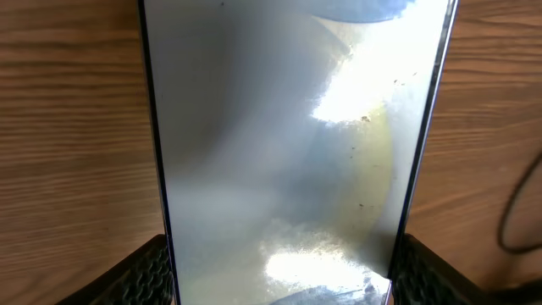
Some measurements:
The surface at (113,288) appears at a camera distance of 6.5 cm.
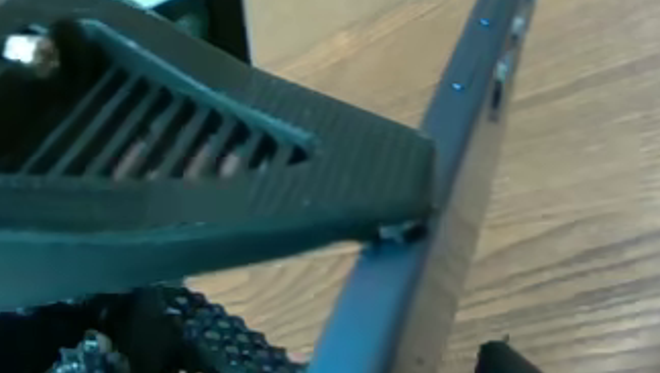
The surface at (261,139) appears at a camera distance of 9.0 cm.
